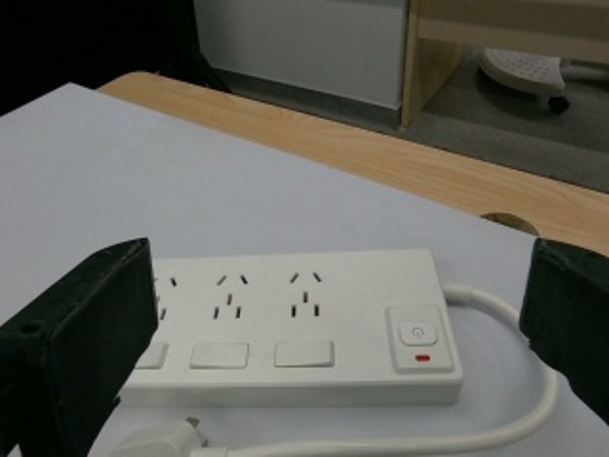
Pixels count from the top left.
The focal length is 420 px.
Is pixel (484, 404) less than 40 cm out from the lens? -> Yes
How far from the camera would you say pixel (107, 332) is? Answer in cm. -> Estimated at 7.3 cm.
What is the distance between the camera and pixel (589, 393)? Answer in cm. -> Close to 7.8 cm.
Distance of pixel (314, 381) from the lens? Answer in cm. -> Looks like 20.0 cm.
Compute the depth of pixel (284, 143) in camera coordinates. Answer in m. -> Around 0.431 m.
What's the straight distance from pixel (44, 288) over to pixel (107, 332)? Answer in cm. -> I get 26.6 cm.
